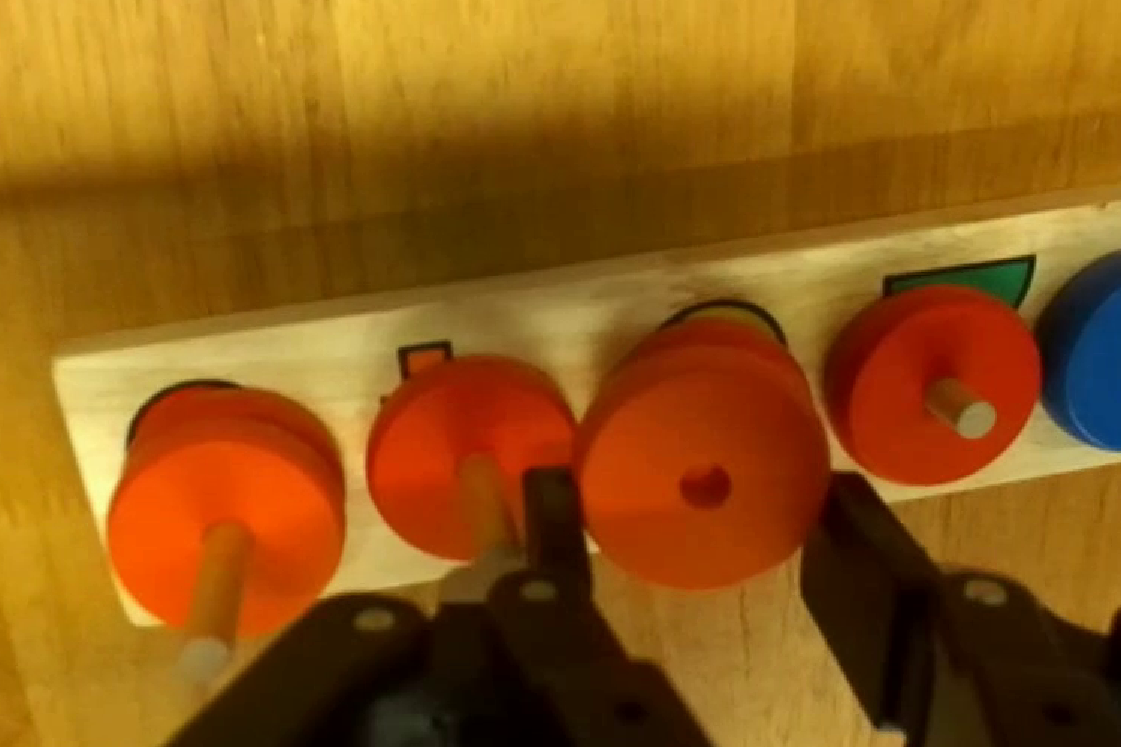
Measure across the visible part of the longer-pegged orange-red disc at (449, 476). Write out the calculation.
Actual size ≈ 3.6 cm
Edges: (408, 544), (520, 361)
Size in the image = √((520 - 408)² + (544 - 361)²) = 215 px
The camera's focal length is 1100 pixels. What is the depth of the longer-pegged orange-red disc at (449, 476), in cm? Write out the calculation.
Distance = focal length · actual size / size in the image = 1100 · 3.6 / 215 = 18.4 cm
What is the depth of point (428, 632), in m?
0.124
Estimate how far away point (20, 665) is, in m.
0.211
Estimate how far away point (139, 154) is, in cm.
17.7
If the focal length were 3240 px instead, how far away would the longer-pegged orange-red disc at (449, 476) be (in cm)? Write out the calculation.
Distance = focal length · actual size / size in the image = 3240 · 3.6 / 215 = 54.3 cm
